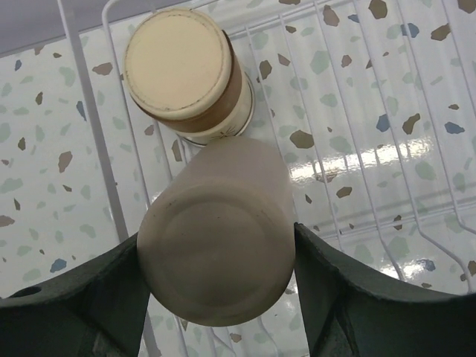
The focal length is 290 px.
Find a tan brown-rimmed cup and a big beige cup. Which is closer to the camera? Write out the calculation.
Tan brown-rimmed cup: at (186, 78), depth ≈ 16.1 cm
Big beige cup: at (216, 241), depth ≈ 11.0 cm
Compare the depths: 11.0 < 16.1
Closer to the camera: big beige cup
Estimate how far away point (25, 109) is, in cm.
28.6
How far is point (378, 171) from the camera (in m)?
0.25
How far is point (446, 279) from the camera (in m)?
0.24
